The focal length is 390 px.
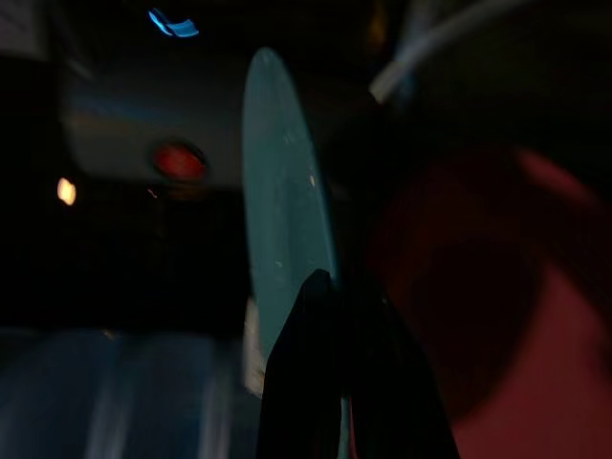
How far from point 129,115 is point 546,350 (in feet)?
1.036

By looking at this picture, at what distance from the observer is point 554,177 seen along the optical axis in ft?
0.540

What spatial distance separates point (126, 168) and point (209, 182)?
69 millimetres

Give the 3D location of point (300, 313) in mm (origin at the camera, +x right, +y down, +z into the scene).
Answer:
(-1, 18, 80)

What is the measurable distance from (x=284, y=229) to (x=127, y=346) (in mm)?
378

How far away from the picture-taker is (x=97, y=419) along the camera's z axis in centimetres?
39.6

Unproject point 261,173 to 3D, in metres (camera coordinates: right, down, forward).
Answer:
(-0.026, -0.029, 0.223)

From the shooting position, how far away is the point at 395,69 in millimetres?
341

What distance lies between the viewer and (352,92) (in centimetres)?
36.6

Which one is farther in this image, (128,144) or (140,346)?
(140,346)

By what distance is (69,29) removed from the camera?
26.0cm

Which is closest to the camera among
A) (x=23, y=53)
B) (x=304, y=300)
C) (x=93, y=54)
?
(x=304, y=300)

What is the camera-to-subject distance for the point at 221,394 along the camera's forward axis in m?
0.425

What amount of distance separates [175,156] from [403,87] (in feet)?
0.671

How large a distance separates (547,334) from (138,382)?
16.49 inches

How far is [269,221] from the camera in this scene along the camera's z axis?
0.220 m

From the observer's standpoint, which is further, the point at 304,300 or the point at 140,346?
the point at 140,346

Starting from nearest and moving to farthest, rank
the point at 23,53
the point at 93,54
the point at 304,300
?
the point at 304,300 < the point at 93,54 < the point at 23,53

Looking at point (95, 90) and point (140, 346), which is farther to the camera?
point (140, 346)

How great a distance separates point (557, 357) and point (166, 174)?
302 mm

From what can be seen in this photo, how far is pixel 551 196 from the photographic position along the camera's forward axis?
165 mm

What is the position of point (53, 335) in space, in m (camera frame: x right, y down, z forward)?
(-0.303, 0.133, 0.461)

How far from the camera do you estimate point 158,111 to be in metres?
0.312
